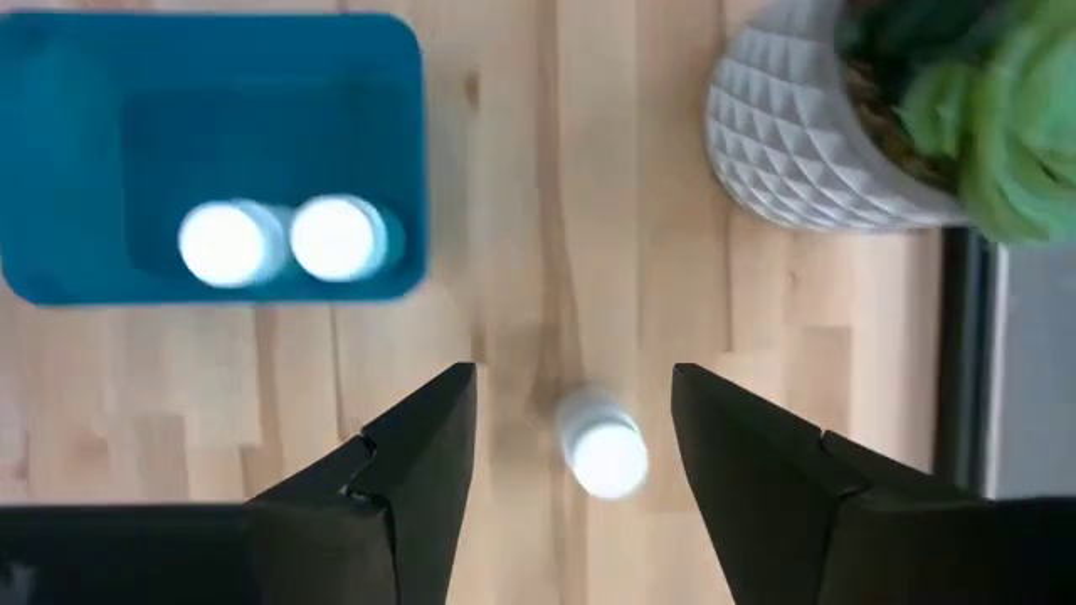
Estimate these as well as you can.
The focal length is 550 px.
the bottle at <604, 457> grip opening: 3.9 centimetres
the bottle at <604, 457> z-depth: 25.7 centimetres
